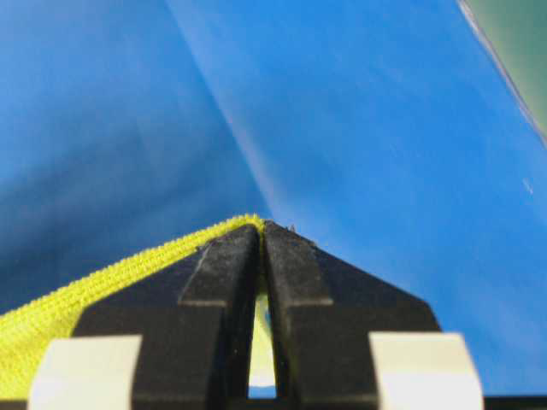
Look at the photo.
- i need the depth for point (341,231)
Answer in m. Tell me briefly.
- The distance between the lens and point (341,231) is 0.294 m.
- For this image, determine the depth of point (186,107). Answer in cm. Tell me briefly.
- The estimated depth of point (186,107) from the camera is 29.6 cm.
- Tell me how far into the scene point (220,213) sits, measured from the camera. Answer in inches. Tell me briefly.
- The camera is separated from point (220,213) by 11.3 in.
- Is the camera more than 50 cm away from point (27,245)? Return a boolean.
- false
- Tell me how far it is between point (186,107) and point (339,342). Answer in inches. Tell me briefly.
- Measured in 3D, the distance from point (186,107) to point (339,342) is 9.3 in.
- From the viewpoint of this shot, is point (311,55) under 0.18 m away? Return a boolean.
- false
